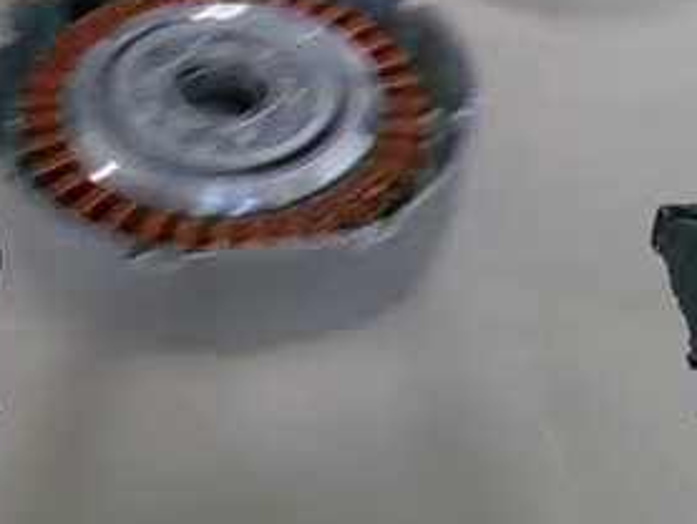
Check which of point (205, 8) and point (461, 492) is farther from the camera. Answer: Point (205, 8)
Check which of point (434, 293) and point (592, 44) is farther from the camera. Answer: Point (592, 44)
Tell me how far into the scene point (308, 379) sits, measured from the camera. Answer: 15.1 centimetres
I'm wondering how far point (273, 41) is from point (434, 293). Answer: 5.1 centimetres
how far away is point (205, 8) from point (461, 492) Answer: 9.0 centimetres
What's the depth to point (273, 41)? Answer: 17.0 centimetres
